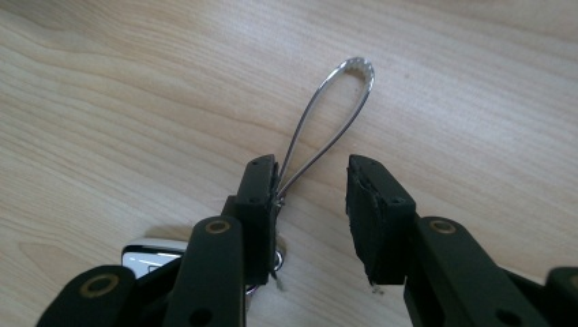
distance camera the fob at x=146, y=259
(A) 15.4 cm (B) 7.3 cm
A
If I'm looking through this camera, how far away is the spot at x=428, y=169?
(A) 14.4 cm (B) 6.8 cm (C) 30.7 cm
A
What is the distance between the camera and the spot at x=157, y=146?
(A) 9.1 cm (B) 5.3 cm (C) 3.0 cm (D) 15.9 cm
D
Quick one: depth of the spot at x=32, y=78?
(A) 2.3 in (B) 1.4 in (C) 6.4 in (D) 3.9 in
C
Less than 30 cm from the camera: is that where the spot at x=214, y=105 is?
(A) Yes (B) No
A
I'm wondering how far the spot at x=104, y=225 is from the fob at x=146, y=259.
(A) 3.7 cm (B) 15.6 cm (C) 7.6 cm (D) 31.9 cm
A
